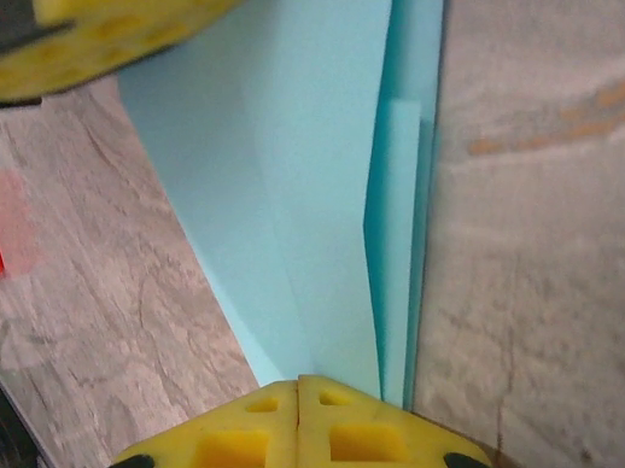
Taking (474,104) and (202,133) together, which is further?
(202,133)

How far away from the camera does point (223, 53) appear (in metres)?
0.095

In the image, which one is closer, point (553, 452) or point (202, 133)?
point (553, 452)

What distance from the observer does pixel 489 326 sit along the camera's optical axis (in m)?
0.068

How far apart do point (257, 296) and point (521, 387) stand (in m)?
0.055

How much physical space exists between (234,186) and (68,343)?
6.11 inches

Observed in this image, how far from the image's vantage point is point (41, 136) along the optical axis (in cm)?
18.8

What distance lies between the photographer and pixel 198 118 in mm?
106

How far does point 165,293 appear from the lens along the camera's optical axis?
135mm

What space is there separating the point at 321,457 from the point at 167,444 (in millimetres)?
22

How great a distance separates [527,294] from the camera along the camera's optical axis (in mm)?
63

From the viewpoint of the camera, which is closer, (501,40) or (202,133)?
(501,40)

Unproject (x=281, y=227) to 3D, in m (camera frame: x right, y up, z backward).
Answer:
(-0.006, 0.001, -0.091)

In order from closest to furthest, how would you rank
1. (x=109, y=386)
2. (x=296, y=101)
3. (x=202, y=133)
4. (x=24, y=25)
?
(x=24, y=25) < (x=296, y=101) < (x=202, y=133) < (x=109, y=386)

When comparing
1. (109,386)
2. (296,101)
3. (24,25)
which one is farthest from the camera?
(109,386)

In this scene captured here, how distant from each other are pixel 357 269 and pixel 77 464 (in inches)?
8.87

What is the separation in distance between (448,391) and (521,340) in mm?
16

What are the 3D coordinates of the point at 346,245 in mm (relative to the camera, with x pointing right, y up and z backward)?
(6, -2, -79)

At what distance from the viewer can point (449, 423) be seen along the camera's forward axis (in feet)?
0.248

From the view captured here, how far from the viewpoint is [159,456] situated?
6.4cm

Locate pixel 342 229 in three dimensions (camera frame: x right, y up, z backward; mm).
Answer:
(5, 1, -80)

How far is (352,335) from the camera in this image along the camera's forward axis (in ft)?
0.269
